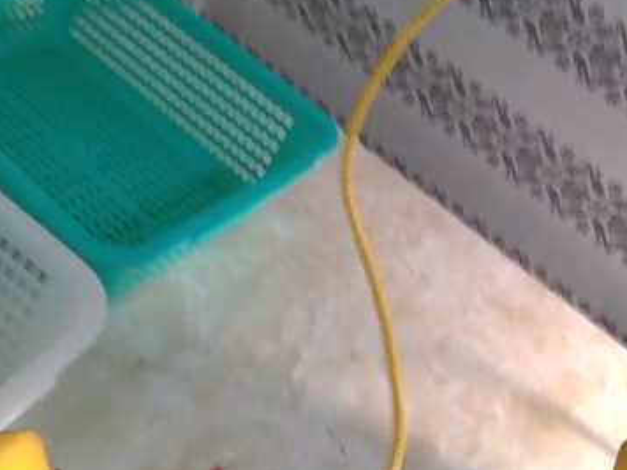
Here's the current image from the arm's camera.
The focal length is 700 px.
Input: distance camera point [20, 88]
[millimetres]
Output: Maybe 616 mm.
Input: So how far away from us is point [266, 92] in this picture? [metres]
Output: About 0.591 m.
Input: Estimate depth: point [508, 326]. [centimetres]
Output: Around 65.2 cm.
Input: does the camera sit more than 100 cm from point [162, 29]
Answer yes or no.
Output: No
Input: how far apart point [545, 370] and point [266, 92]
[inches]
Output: The distance is about 13.9 in.
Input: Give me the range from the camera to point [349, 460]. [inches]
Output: About 19.3 in from the camera.
